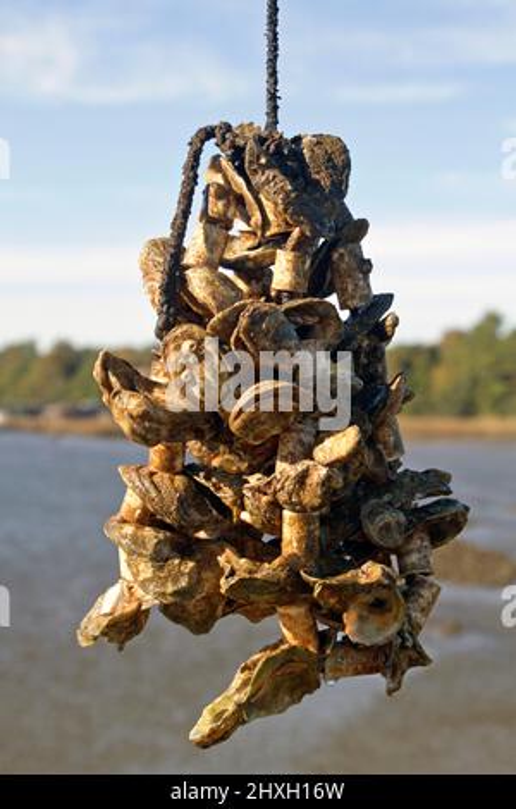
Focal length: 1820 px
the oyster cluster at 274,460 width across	204 millimeters.
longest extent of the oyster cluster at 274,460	375 millimeters.
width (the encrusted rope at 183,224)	10 millimeters.
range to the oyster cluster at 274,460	1185 millimeters.
